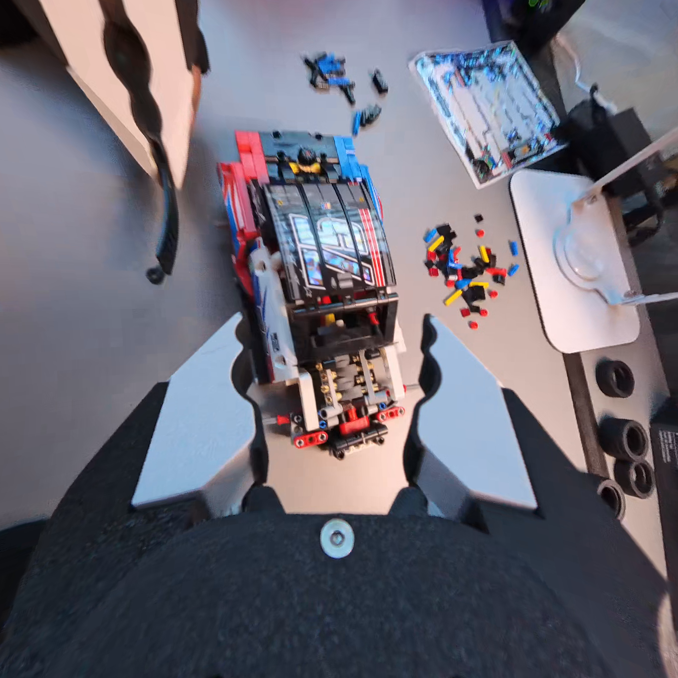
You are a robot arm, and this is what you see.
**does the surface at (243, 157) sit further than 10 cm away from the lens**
Yes

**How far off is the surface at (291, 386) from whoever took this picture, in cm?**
Roughly 22.5 cm from the viewpoint.

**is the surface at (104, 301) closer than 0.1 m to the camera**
No

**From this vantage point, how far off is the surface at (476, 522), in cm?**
Approximately 6.0 cm.

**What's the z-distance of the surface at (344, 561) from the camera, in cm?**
The depth is 4.7 cm.

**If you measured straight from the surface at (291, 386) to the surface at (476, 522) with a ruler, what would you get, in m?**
Roughly 0.178 m.

